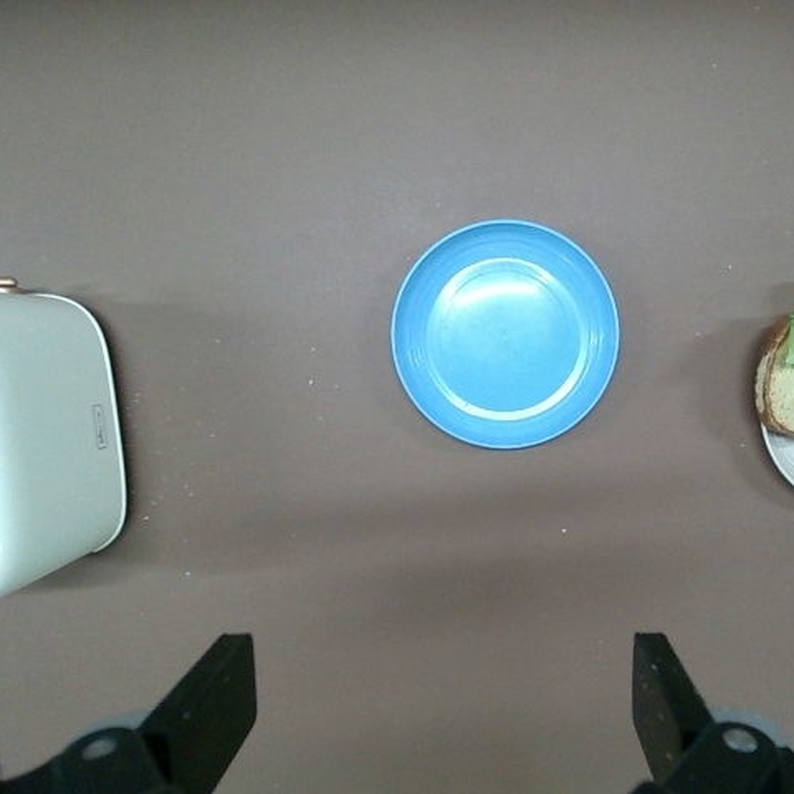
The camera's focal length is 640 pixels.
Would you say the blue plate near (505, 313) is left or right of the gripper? Right, that's it.
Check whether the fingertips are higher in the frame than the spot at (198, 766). Yes.
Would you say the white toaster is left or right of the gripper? Left, that's it.
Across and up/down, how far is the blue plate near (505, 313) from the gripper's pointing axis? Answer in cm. The gripper should go 2.6 cm to the right and 10.7 cm up.
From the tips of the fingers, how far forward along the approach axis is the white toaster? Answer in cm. 29.4 cm in the pointing direction.
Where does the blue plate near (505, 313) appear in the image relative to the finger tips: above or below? In the image, the blue plate near (505, 313) is above the finger tips.
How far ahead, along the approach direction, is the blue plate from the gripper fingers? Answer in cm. Still 42.2 cm.
